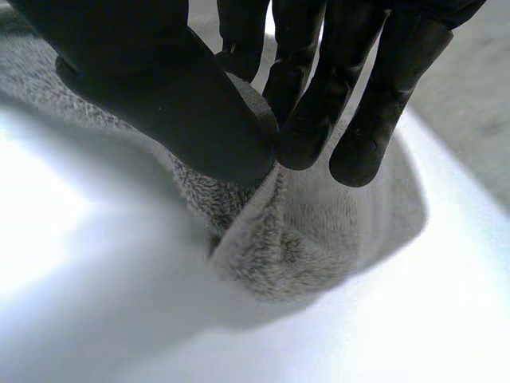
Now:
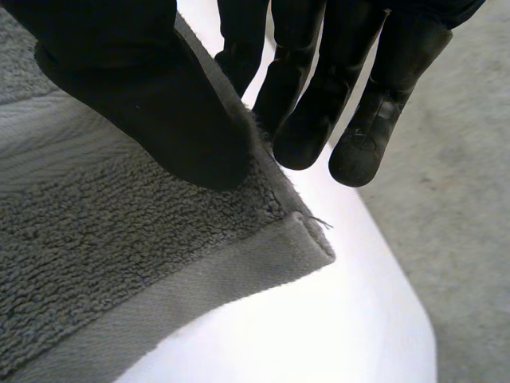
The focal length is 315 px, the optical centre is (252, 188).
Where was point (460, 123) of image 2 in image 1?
out of view
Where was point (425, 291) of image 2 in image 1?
out of view
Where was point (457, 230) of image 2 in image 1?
out of view
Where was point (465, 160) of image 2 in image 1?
out of view
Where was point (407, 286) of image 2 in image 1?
out of view
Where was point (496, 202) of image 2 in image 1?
out of view
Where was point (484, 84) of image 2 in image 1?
out of view
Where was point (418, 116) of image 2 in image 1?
out of view
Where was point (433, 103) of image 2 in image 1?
out of view
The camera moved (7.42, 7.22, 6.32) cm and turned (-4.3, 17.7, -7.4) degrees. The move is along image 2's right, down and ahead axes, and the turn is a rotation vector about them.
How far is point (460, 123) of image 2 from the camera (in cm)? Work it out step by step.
Same point in image 1: out of view, so can't triangulate
Depth by eye ~ 47.5 cm
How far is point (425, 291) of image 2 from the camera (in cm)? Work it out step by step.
Same point in image 1: out of view, so can't triangulate
Depth by eye ~ 54.9 cm
